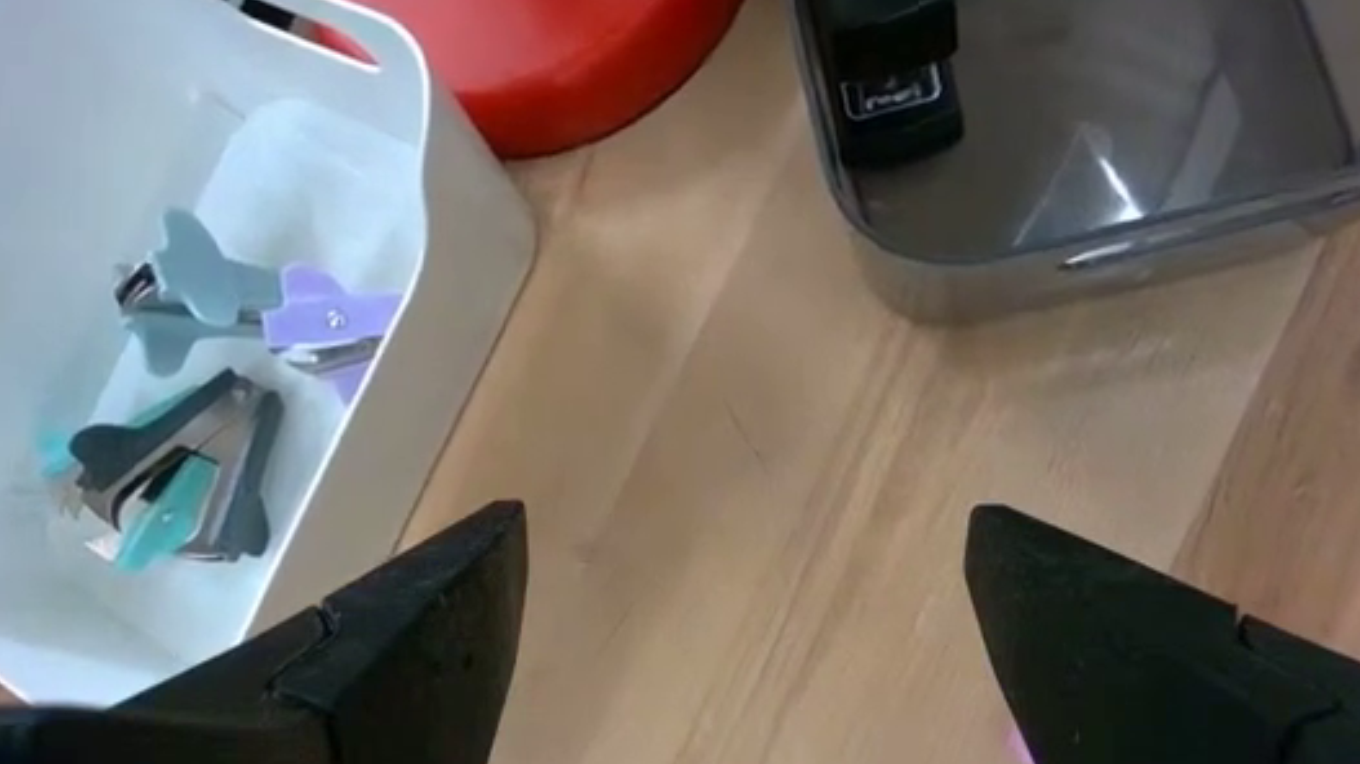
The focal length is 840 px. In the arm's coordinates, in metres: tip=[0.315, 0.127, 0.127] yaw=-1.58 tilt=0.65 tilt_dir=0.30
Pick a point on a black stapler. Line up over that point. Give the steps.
Black stapler: at (881, 58)
Going straight down, the gripper lands at: (819, 598)
Gap right in the picture ≈ 0.024 m
Gap up in the picture ≈ 0.129 m
Picture right, in the arm's axes = (cos(yaw), sin(yaw)) = (cos(-1.58), sin(-1.58)) = (-0.009, -1.000)
Picture up, in the arm's axes = (-sin(yaw), cos(yaw)) = (1.000, -0.009)
Move = gap right × picture right + gap up × picture up = 0.024 × (-0.009, -1.000) + 0.129 × (1.000, -0.009) = (0.129, -0.025) m
Target = tip + move = (0.315, 0.127) + (0.129, -0.025) = (0.444, 0.102) m
Length of the move = √(0.129² + (-0.025)²) = 0.131 m
Lined up before moving (within 0.02 m)? 0.131 ≥ 0.02, so no
